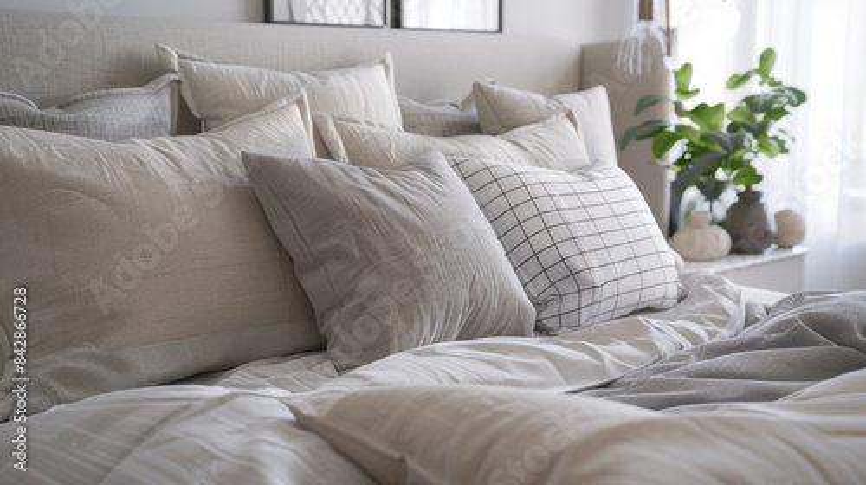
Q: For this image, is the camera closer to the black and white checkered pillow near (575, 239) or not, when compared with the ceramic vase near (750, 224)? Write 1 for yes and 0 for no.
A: 1
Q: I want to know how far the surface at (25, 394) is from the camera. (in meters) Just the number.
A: 2.337
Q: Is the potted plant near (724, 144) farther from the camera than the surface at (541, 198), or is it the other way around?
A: potted plant near (724, 144)
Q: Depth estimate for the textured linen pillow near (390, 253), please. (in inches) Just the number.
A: 98.2
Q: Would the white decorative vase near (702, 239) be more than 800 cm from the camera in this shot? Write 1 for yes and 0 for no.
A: 0
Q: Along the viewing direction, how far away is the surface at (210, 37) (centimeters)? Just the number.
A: 300.5
